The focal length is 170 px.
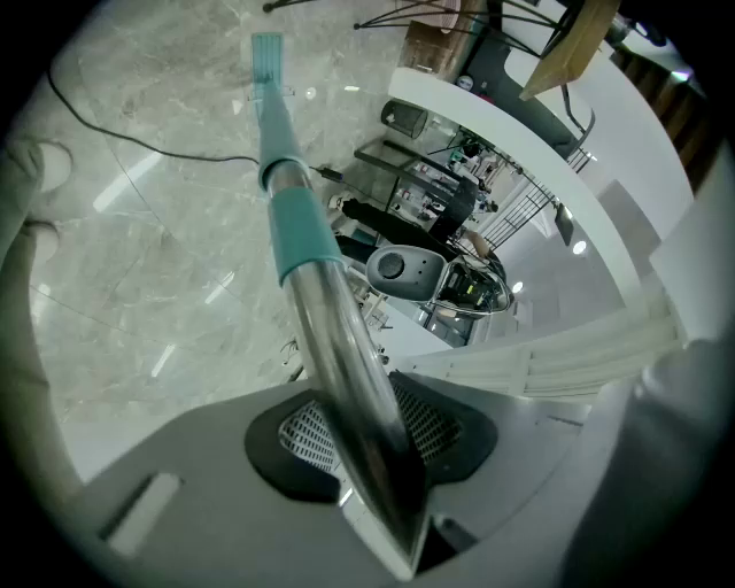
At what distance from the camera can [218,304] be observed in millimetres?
748

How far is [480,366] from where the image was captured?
257.8 centimetres

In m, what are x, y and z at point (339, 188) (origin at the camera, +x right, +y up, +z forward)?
(-0.205, 0.751, 1.134)

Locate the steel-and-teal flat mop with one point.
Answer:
[302, 248]

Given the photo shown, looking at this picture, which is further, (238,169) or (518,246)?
(518,246)

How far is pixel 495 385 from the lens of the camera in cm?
207.9

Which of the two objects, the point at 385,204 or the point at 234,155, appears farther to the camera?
the point at 385,204

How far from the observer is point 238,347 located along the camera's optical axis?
3.700 feet

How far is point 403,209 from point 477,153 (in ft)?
16.358

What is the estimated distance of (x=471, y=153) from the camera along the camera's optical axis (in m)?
3.787

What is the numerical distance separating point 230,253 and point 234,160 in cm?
40.3

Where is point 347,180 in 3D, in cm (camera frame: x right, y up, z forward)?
(-15.2, 83.4, 115.4)

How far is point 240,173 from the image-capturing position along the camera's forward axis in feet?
1.566

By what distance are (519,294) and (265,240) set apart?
25.903 ft

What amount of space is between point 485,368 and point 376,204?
3.018m

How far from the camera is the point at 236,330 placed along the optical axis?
100.4cm

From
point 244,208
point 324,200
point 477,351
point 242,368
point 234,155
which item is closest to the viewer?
point 234,155

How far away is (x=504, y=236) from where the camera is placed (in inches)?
234.58
